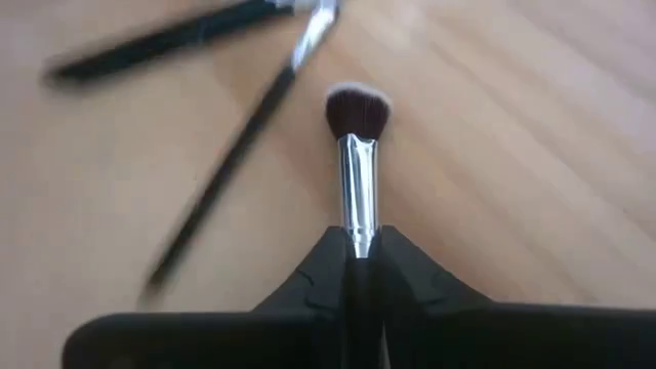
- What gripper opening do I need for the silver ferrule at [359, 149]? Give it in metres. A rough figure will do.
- 0.01 metres
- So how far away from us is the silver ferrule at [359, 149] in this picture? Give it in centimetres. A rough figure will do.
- 11 centimetres
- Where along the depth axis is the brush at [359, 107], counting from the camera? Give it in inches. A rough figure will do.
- 5 inches
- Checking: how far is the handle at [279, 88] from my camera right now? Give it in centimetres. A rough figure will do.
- 13 centimetres
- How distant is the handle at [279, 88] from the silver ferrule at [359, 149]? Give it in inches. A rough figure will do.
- 2 inches
